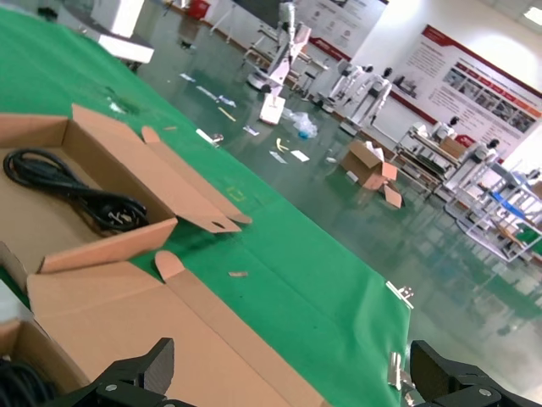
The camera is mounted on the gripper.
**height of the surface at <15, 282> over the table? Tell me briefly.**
It's 0 inches up.

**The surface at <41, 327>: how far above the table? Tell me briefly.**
Its height is 2 inches.

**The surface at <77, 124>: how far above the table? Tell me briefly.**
It's 2 inches up.

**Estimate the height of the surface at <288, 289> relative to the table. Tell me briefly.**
It's 0 inches up.

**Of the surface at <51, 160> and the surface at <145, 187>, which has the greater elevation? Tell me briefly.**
The surface at <145, 187> is higher.

